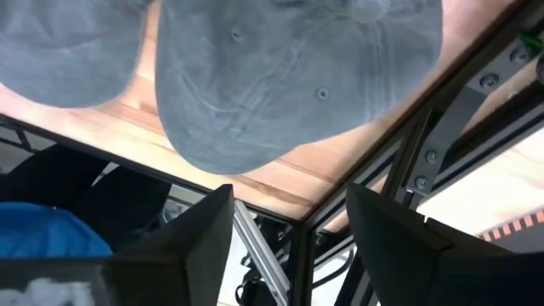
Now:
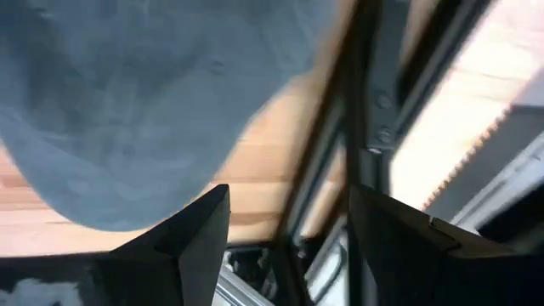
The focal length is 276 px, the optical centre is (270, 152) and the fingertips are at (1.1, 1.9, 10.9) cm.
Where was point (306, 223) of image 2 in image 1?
[331, 221]
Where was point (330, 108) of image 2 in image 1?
[391, 143]
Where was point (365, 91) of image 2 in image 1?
[422, 145]
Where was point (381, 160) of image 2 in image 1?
[411, 199]
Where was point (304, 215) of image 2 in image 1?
[334, 214]
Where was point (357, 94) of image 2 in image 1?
[417, 142]
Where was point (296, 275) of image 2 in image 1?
[308, 256]
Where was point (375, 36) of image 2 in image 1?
[449, 108]
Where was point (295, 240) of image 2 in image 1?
[317, 230]
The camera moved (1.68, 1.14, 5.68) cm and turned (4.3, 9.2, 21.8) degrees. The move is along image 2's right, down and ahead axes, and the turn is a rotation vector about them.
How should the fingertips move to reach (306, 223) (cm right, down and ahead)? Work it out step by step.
Same point in image 1: (331, 221)
Lens distortion: small
Without the rotation = (331, 221) rotated by (-4.3, -9.2, -21.8) degrees = (312, 221)
Shift in x = 312 - 306 = 6 px, too small to triangulate
Estimated depth ≈ 29.0 cm
Right of the camera = (x - centre x) * depth / focal length = (306 - 270) * 29.0 / 276 = 3.8 cm
Down from the camera = (y - centre y) * depth / focal length = (223 - 152) * 29.0 / 276 = 7.5 cm
From the fingertips = (right, down, depth) - fingertips = (3.8, 7.5, 29.0) - (1.1, 1.9, 10.9) = (2.7, 5.6, 18.1) cm
Would the fingertips close on that exact spot? no
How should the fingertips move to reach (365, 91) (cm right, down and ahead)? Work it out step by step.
Same point in image 1: (422, 145)
Lens distortion: small
Without the rotation = (422, 145) rotated by (-4.3, -9.2, -21.8) degrees = (360, 121)
Shift in y = 121 - 91 = 30 px
Pixels from centre = 121 - 152 = -31 px
Depth = (focal length * move down - pixels from centre * move ahead) / shift = (276 * 1.14 - (-31) * 5.68) / 30 = (314.64 - (-176.08)) / 30 = 490.72 / 30 = 16.4 cm
Right of the camera = (x - centre x) * depth / focal length = (365 - 270) * 16.4 / 276 = 5.6 cm
Down from the camera = (y - centre y) * depth / focal length = (91 - 152) * 16.4 / 276 = -3.6 cm
From the fingertips = (right, down, depth) - fingertips = (5.6, -3.6, 16.4) - (1.1, 1.9, 10.9) = (4.5, -5.5, 5.5) cm
Would the fingertips close on that exact spot? no
